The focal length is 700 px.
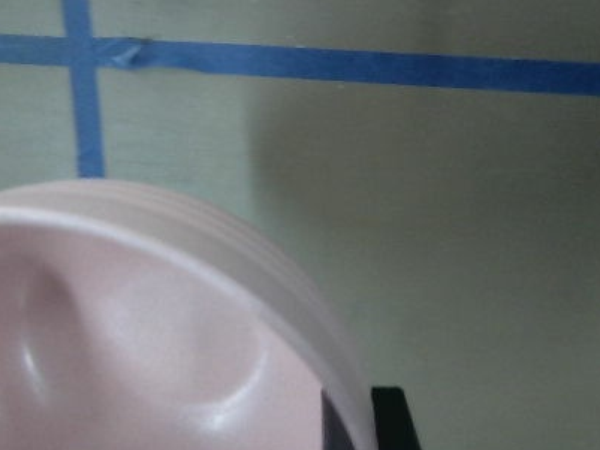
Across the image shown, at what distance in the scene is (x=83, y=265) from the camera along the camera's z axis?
0.175 metres

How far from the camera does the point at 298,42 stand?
0.214m

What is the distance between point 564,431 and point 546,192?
0.295 feet

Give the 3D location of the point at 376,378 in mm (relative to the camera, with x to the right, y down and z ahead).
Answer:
(28, 56, 255)

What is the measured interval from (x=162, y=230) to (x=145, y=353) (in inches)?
2.98

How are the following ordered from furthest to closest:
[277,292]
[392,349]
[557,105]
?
[392,349]
[557,105]
[277,292]

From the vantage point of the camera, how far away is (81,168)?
24.7 cm

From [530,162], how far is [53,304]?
144 mm

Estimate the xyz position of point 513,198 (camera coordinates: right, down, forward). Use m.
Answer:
(0.068, -0.009, 0.220)

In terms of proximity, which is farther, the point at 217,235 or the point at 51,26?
the point at 51,26

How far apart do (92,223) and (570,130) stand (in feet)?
0.493

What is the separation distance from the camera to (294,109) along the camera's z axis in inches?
8.78

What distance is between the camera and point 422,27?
205 millimetres

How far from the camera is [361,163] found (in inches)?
8.87

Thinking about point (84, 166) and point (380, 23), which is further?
point (84, 166)

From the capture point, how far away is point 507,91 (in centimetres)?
20.8

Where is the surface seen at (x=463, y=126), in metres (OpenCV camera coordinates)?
(0.051, -0.031, 0.214)

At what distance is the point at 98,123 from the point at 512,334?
159 mm

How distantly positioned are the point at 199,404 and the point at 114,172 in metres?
0.093

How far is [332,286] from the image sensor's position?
24.4cm

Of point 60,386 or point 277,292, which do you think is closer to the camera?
point 277,292

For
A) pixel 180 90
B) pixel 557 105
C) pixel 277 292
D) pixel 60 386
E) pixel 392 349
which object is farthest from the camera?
pixel 392 349

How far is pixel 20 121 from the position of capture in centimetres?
24.4
